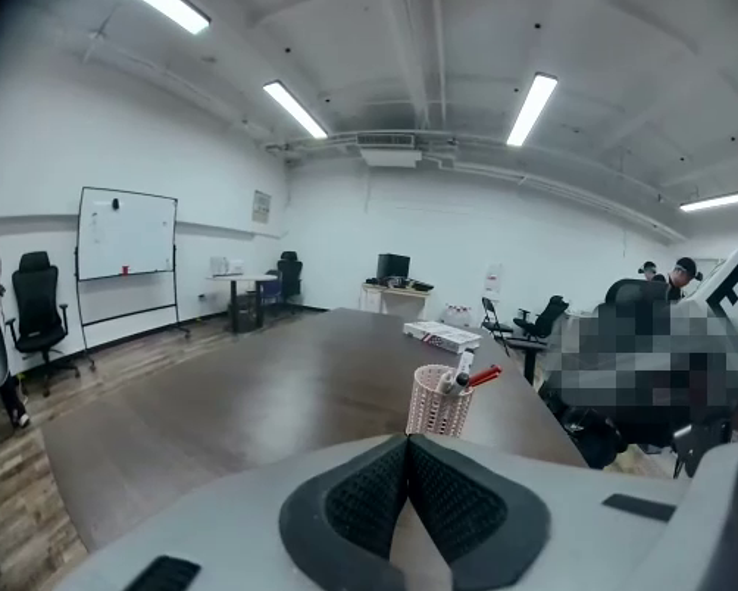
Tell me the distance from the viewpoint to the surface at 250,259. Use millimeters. 4022 millimeters
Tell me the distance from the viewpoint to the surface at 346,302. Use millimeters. 4325 millimeters
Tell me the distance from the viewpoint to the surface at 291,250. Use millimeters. 4668 millimeters
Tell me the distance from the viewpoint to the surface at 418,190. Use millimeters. 3850 millimeters
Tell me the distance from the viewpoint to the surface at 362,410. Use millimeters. 344 millimeters
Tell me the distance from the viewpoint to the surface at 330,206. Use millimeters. 4390 millimeters
